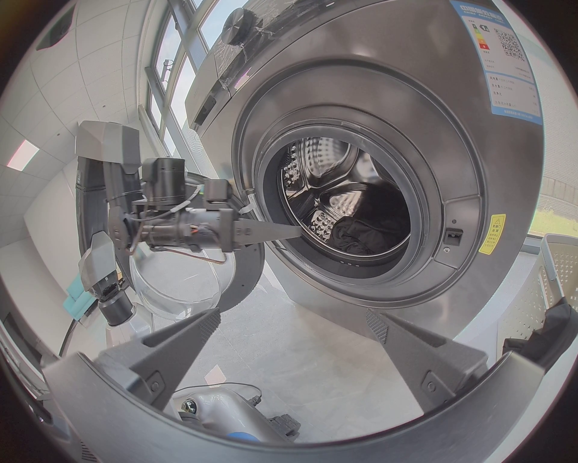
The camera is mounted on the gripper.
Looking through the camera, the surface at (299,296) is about 57.4 cm away.
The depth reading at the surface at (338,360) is 41.8 cm.
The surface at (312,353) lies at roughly 47.0 cm from the camera.
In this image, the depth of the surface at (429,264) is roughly 17.3 cm.
